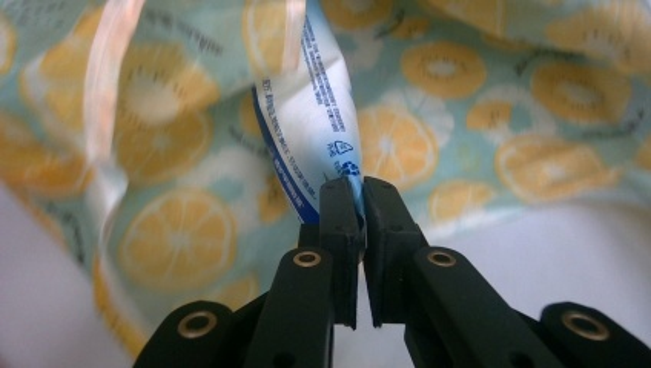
(1) Which of these is closer to the viewer: the surface at column 539, row 184 or the surface at column 384, row 348?
Solution: It's the surface at column 384, row 348.
(2) Give me the depth of the surface at column 456, row 23. (Unit: m)
Solution: 0.210 meters, roughly.
(3) distance from camera to the surface at column 340, row 239? (Unit: m)
Solution: Depth: 0.076 meters.
(4) Depth reading at the surface at column 610, row 243? (Unit: m)
Solution: Somewhere near 0.150 meters.
(5) Find the real distance, not the image one, between the surface at column 384, row 348 and the surface at column 191, row 275. (Unit: m)
Solution: Somewhere around 0.088 meters.
(6) Depth estimate for the surface at column 191, row 275, please. (Unit: m)
Solution: The camera is 0.146 meters from the surface at column 191, row 275.
(7) How far into the scene is the surface at column 217, row 177, counting from the camera? (Unit: m)
Solution: 0.164 meters from the camera.
